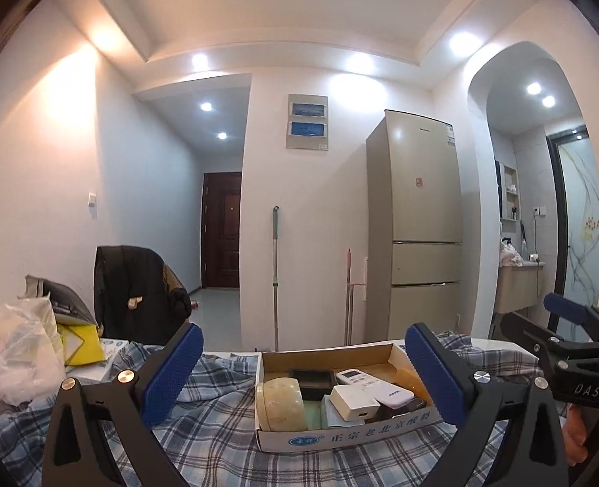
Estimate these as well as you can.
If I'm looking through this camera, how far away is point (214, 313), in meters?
approx. 2.860 m
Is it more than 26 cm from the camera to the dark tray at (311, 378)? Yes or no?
yes
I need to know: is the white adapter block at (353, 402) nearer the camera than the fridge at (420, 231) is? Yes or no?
yes
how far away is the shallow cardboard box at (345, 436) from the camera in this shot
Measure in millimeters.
approx. 193 mm
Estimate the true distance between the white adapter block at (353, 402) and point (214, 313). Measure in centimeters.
approx. 294.7 cm
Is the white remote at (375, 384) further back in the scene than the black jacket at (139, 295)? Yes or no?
no
